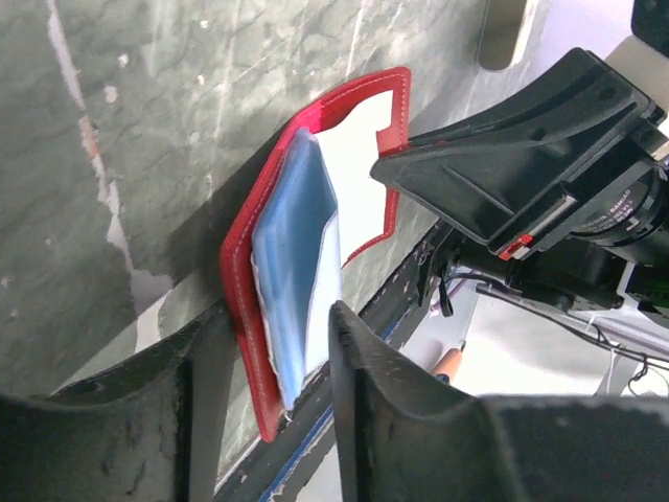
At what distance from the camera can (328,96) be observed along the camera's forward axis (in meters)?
0.19

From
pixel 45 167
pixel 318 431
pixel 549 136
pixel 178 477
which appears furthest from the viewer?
pixel 318 431

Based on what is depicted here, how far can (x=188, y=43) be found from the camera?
12.4 centimetres

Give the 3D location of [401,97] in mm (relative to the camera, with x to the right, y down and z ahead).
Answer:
(33, -76, 228)

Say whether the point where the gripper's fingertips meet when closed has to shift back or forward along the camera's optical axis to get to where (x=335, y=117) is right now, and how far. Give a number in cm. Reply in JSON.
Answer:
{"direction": "forward", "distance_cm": 5.2}

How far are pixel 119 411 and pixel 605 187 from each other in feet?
0.80

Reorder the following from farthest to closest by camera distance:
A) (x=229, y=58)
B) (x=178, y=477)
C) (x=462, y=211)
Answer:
(x=462, y=211), (x=229, y=58), (x=178, y=477)

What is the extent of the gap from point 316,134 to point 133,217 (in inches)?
3.62

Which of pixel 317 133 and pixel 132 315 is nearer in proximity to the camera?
pixel 132 315

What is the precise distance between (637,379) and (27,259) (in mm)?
938

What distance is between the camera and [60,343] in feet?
0.39

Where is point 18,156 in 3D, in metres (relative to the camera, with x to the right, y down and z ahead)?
(-0.070, -0.021, 0.094)

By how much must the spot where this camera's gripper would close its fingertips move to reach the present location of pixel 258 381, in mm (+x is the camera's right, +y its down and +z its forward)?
(-10, 28, 12)

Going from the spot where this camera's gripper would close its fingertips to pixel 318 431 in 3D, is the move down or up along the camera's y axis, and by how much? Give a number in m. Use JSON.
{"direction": "down", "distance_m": 0.112}

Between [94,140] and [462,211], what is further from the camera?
[462,211]

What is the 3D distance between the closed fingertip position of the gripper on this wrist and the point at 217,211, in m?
0.04

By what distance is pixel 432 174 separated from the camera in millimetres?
244

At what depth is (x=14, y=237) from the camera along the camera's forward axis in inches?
3.89

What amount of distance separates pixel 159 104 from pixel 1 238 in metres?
0.05

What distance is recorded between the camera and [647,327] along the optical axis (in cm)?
69.3

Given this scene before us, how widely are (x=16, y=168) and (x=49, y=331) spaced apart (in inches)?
1.77

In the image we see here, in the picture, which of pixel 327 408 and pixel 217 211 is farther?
pixel 327 408

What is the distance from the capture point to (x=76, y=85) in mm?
100

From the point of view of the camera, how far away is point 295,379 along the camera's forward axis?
167mm

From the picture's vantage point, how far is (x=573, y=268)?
0.42 meters

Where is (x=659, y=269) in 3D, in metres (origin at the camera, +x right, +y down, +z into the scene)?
(0.212, 0.012, 0.310)

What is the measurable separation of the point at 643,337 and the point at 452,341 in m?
0.28
